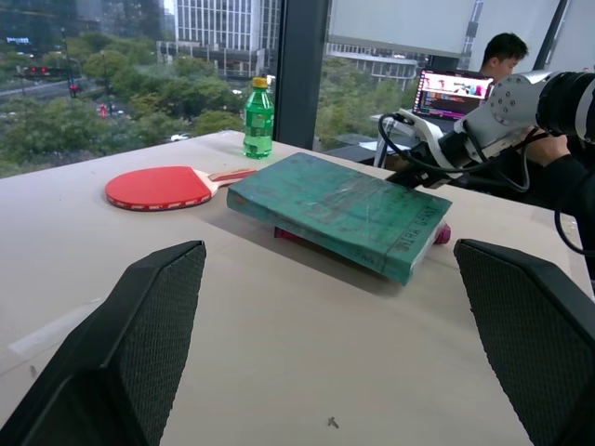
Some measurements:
What's the depth to the spot at pixel (430,128) (meters)?

0.443

When you look at this photo, can you tell me which of the two, the spot at pixel (167,338) or the spot at pixel (344,184), is positioned farther away from the camera that took it?

spot at pixel (344,184)

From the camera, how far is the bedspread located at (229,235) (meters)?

Not in this picture.

